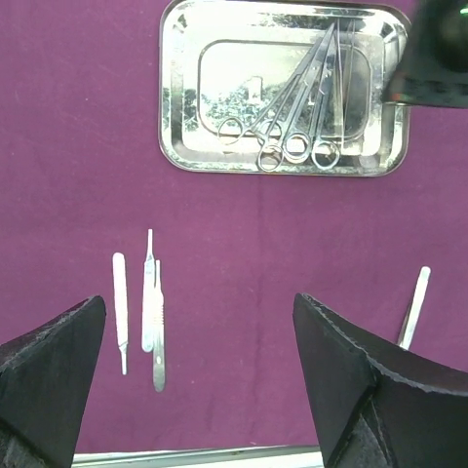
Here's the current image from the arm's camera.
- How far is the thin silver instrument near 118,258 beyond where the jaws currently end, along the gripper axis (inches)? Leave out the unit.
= 6.1
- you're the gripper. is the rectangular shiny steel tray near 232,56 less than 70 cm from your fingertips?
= yep
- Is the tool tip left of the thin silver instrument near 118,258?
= nope
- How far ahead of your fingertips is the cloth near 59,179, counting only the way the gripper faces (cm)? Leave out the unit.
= 20.7
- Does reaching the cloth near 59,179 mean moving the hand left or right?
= left
